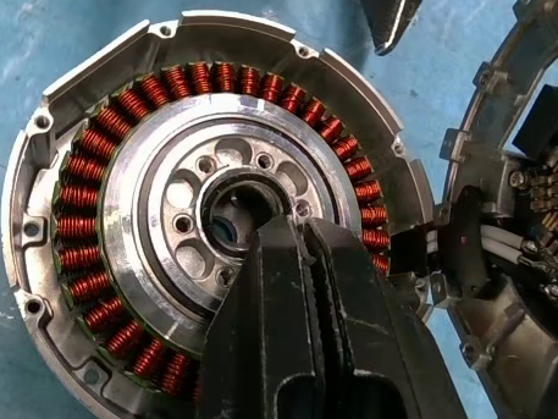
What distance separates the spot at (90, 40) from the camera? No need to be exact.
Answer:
15 cm
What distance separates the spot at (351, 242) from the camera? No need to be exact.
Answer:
8 cm
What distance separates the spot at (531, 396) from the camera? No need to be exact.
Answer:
10 cm
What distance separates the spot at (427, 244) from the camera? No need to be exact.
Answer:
13 cm
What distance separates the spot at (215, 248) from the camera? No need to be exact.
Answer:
11 cm
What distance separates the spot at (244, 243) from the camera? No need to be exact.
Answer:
11 cm
